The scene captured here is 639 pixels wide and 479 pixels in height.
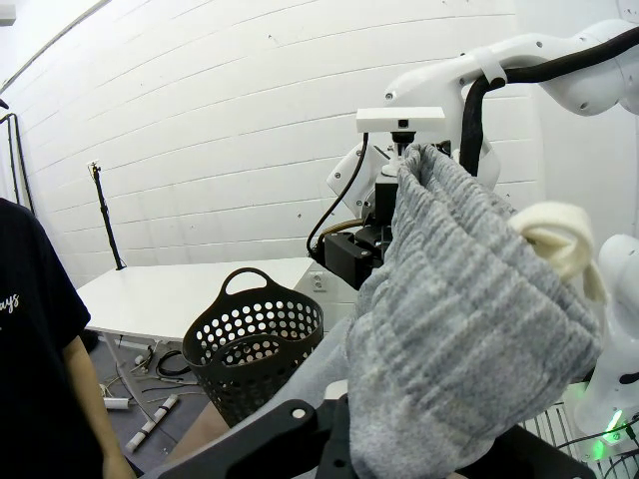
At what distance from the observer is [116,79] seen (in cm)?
181.9

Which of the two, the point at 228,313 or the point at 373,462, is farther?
the point at 228,313

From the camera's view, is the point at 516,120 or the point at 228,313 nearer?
the point at 228,313

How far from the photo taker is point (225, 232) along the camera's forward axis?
194.9 cm

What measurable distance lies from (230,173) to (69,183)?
1.41 metres

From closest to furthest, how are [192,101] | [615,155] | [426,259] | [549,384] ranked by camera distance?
[549,384]
[426,259]
[615,155]
[192,101]

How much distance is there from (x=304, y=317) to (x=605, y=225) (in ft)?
5.22

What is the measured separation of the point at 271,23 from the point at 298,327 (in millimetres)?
1517

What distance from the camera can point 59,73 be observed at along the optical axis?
189.4 centimetres

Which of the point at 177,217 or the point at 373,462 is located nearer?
the point at 373,462

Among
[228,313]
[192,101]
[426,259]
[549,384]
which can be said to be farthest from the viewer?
[192,101]

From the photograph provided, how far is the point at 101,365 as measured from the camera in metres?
2.41

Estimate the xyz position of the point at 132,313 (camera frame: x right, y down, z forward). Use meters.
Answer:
(-0.663, 0.251, 1.152)

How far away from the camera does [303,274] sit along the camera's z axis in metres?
1.25

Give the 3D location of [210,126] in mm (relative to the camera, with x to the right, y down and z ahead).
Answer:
(-572, -618, 1779)

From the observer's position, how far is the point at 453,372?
69 mm

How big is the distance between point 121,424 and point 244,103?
77.98 inches

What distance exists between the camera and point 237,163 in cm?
180.3

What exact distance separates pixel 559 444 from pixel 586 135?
1.37 m

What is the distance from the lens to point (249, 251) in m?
1.94

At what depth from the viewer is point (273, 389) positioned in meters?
0.50

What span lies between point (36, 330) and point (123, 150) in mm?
1887

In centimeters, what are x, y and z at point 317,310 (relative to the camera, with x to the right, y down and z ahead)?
(-0.3, 11.2, 59.1)
